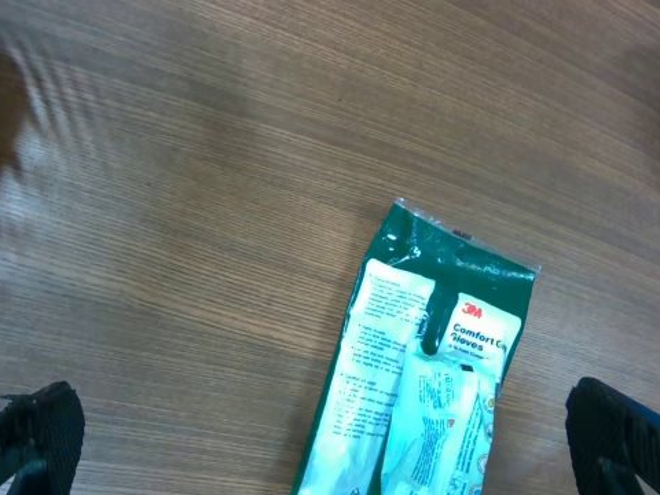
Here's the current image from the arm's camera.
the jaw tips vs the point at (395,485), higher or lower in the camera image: Higher
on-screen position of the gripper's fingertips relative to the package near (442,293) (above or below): Below
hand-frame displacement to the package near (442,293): Right: 75 millimeters, down: 95 millimeters, forward: 199 millimeters
